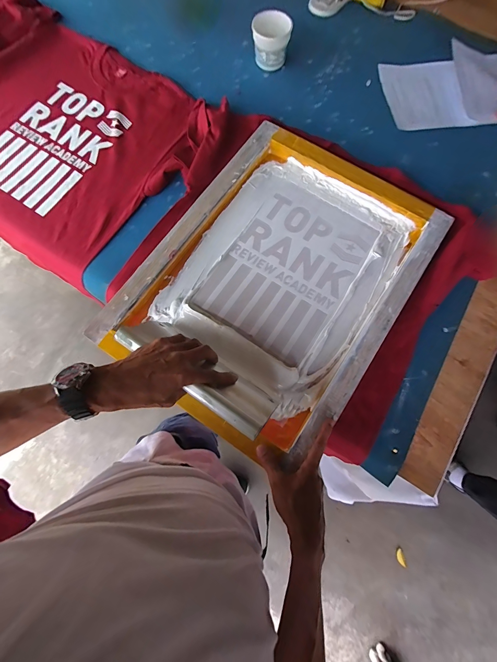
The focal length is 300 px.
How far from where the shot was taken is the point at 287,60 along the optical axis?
0.778 metres

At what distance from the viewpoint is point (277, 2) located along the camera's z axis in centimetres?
79.9

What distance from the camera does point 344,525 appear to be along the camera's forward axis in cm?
130.3

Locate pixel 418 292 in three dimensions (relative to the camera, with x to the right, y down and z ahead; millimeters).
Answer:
(325, -74, 567)

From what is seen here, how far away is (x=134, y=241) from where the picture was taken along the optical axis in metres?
0.630

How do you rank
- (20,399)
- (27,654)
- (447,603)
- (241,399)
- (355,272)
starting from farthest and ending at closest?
(447,603), (355,272), (241,399), (20,399), (27,654)

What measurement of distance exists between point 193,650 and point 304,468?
281 mm

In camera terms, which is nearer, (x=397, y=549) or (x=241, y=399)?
(x=241, y=399)

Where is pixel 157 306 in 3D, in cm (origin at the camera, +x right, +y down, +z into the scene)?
(-18.0, -4.8, 59.0)

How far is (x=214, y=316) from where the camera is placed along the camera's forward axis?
0.583m

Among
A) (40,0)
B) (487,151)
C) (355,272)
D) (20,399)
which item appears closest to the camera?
(20,399)

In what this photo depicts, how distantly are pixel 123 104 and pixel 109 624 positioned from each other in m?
0.959

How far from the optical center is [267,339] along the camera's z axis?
0.570 meters

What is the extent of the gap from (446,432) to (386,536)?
1075 millimetres

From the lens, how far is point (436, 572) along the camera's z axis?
1.250 meters

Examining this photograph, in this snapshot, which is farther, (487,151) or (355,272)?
(487,151)

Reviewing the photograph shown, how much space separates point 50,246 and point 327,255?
1.939 feet

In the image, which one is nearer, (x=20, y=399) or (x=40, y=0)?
(x=20, y=399)

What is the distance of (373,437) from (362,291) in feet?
0.904

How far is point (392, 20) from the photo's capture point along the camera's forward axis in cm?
79.6

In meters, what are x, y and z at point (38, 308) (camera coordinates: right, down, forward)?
(-1.090, -0.115, 1.544)

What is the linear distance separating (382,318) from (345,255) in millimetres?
158

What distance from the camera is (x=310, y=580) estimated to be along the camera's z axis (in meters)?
0.372
